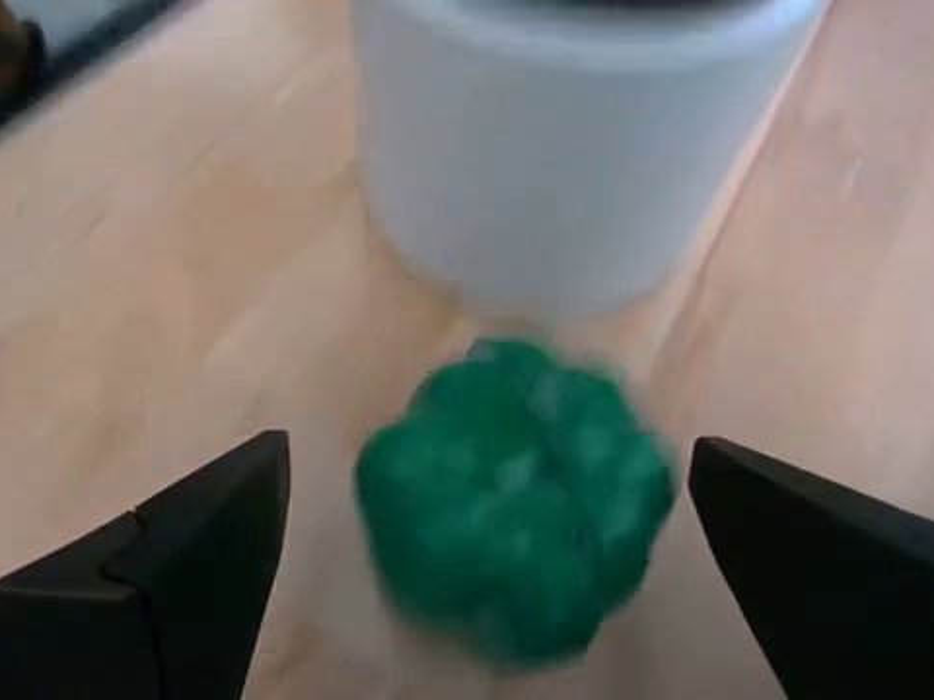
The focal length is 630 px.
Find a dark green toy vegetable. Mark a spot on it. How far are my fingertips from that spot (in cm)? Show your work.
Where the fingertips would meet: at (487, 463), depth ≈ 10.9 cm
Dark green toy vegetable: at (516, 483), depth ≈ 8.6 cm
Forward = object depth − fingertip depth = 8.6 − 10.9 = -2.3 cm
Right of the fingertips ≈ 0.2 cm
Down from the fingertips ≈ -0.1 cm
Distance = √(forward² + right² + down²) = √((-2.3)² + 0.2² + (-0.1)²) = 2.3 cm
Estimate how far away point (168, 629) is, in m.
0.06
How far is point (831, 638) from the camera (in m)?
0.08
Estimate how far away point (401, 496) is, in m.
0.09
